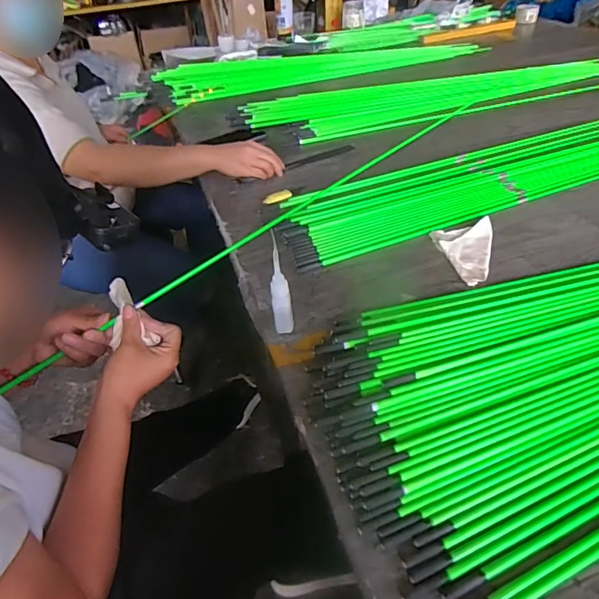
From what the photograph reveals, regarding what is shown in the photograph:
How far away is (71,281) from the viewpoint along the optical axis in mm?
1200

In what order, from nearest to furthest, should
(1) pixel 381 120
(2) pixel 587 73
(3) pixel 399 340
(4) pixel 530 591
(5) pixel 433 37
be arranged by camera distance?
(4) pixel 530 591, (3) pixel 399 340, (1) pixel 381 120, (2) pixel 587 73, (5) pixel 433 37

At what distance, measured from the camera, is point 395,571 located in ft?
1.175

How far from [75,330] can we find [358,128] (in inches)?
31.16

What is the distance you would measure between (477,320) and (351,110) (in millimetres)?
768

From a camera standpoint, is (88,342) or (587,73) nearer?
(88,342)

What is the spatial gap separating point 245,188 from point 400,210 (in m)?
0.322

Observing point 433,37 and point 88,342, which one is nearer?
point 88,342

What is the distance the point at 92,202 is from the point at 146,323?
15.4 cm

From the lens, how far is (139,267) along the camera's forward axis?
1295 mm

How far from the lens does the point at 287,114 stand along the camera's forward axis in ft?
3.725

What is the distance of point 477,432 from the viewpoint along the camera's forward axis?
446 mm

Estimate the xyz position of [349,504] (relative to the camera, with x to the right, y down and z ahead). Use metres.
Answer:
(0.046, 0.189, 0.404)

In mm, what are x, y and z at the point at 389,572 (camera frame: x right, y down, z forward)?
(74, 224, 358)

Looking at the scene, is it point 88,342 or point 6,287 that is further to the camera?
point 88,342

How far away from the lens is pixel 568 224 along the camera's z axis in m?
0.719

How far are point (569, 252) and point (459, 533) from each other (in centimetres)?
47.4

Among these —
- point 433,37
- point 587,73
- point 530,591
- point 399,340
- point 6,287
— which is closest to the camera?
point 530,591

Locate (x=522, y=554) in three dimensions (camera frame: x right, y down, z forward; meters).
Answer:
(0.185, 0.212, 0.361)

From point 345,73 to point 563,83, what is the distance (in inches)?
25.87

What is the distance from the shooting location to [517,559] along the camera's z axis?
35.9 cm

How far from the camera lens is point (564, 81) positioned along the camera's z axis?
119.6 centimetres

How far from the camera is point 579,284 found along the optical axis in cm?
60.1
